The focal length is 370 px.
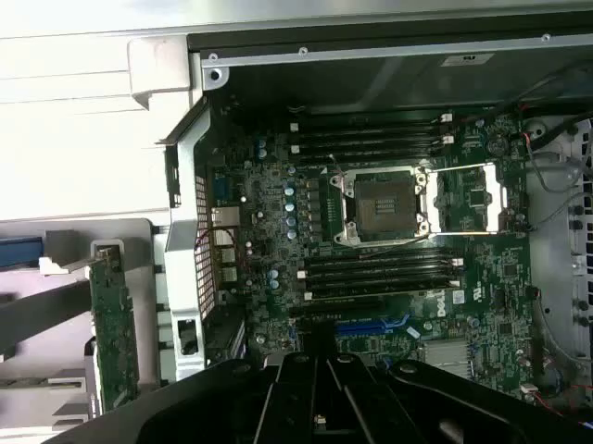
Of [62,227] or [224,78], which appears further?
[62,227]

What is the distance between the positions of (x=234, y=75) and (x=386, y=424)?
19.8cm

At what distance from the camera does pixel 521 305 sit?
0.361m

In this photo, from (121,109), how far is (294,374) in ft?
1.161

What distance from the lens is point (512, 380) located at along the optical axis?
363mm

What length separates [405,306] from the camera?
35.8 centimetres

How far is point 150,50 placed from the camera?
199 mm

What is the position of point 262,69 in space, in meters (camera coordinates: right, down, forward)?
(-0.019, -0.091, 0.212)

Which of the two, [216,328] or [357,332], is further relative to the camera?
[357,332]

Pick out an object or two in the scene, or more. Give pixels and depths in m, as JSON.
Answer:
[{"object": "motherboard", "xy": [277, 231], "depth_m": 0.352}, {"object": "CPU socket", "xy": [385, 204], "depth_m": 0.352}, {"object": "gpu", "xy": [112, 324], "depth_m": 0.313}]

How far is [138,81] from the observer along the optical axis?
202mm

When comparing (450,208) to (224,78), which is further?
(450,208)

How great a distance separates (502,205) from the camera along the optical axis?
30.4 cm

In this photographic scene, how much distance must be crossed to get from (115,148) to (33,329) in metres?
0.183

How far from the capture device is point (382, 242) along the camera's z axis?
354 mm

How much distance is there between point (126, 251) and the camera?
32.9 centimetres

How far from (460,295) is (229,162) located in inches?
10.30

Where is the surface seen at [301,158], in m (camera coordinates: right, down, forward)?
(0.006, -0.065, 0.348)
